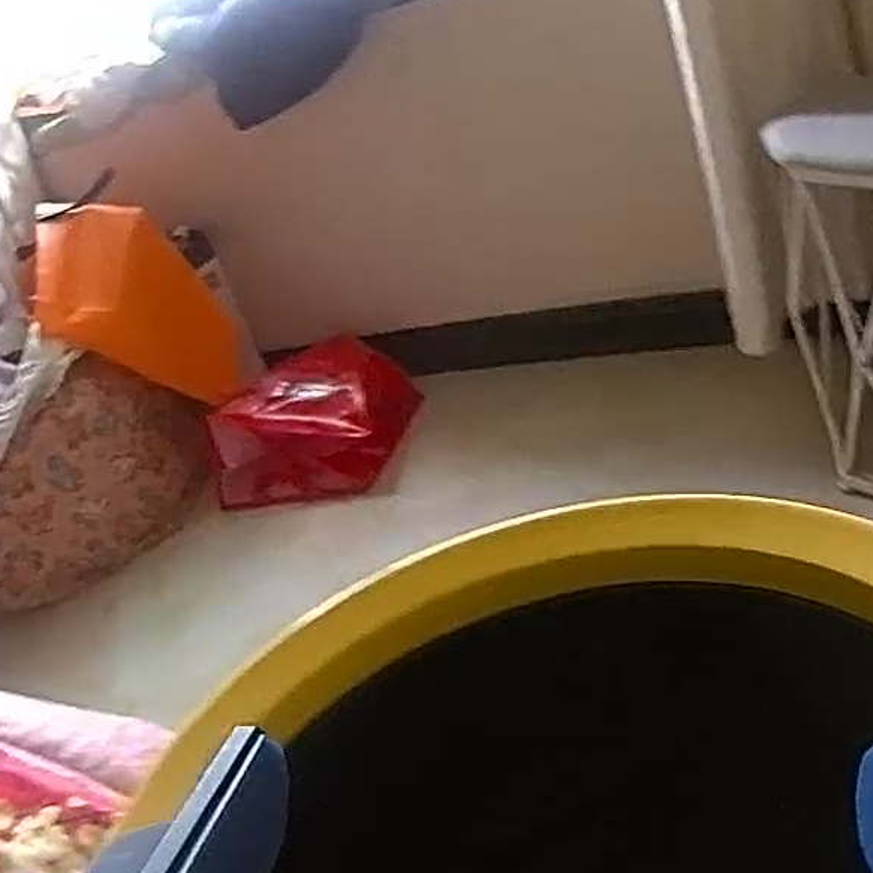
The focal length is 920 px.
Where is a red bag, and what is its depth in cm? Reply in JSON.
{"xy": [318, 429], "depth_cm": 137.6}
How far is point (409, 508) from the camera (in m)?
1.306
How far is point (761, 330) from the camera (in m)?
1.073
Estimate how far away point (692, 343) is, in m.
1.423
